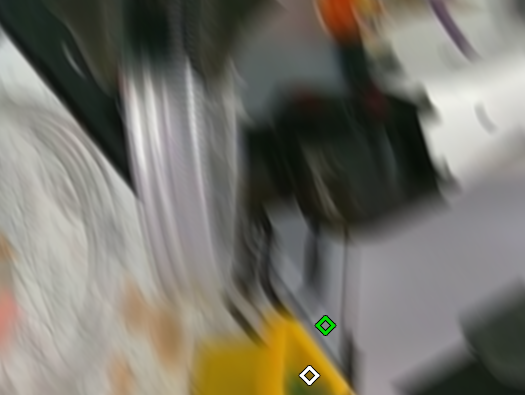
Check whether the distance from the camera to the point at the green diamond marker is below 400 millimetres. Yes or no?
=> no
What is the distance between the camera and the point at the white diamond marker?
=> 490 millimetres
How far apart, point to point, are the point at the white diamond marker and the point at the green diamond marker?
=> 213 millimetres
